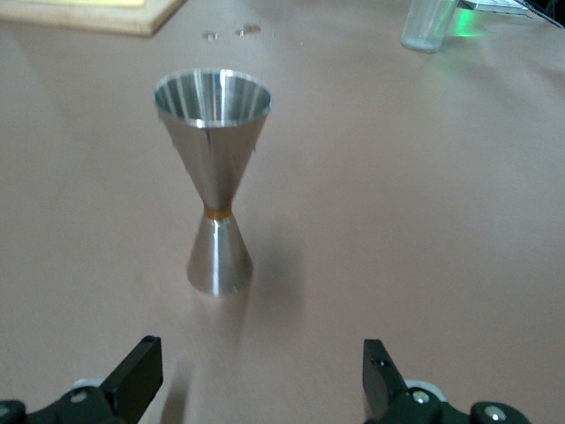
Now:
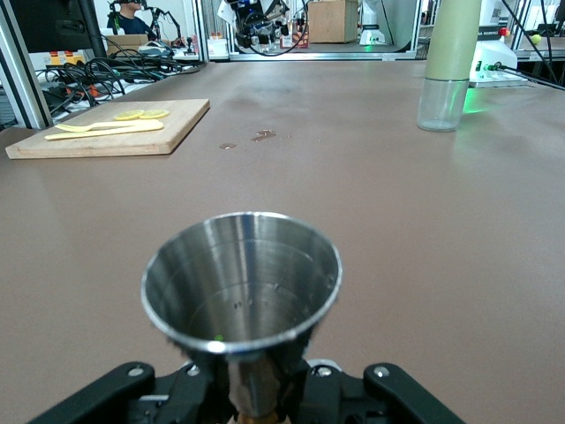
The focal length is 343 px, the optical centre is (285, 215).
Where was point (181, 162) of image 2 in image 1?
[162, 46]
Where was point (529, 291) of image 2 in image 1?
[438, 189]
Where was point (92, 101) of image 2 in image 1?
out of view
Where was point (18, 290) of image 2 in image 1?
[15, 140]
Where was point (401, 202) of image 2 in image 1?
[361, 110]
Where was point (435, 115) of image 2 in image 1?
[420, 33]
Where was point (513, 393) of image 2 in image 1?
[397, 248]
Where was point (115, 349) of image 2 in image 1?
[103, 191]
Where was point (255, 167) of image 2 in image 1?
[235, 61]
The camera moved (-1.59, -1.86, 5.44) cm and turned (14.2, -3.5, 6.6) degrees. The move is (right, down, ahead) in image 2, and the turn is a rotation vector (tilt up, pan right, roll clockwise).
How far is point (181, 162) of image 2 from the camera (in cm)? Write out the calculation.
Match in image 1: (162, 46)
Lens distortion: small
With the camera's turn undone = (162, 46) rotated by (-14.2, 3.5, -6.6) degrees = (182, 156)
Parallax in y = 156 - 162 = -6 px, too small to triangulate
Estimated depth ≈ 47.9 cm
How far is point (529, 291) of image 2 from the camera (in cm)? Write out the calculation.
Match in image 1: (438, 189)
Lens distortion: small
With the camera's turn undone = (438, 189) rotated by (-14.2, 3.5, -6.6) degrees = (466, 256)
Parallax in x = 466 - 529 = -63 px
Pixels from centre = 466 - 285 = 181 px
Depth = (focal length × move right - pixels from centre × move ahead) / parallax = (343 × (-1.59) - 181 × 5.44) / (-63) = (-545.37 - 984.64) / (-63) = -1530.01 / (-63) = 24.3 cm
